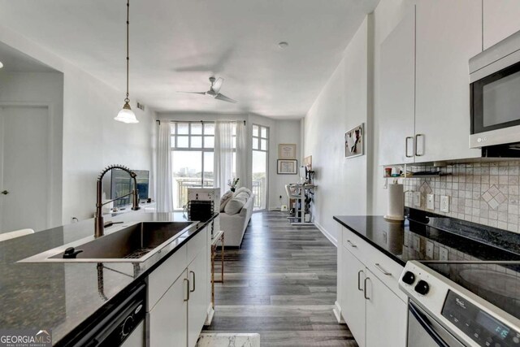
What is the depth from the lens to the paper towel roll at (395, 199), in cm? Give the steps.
Opposite edges: (394, 183), (394, 221)
True span parallel to the image plane: about 30.7 cm
Span in the image = 221 - 183 = 38 px
Focal length: about 230 px
Depth = focal length * true span / span in the image = 230 * 30.7 / 38 = 185.8 cm
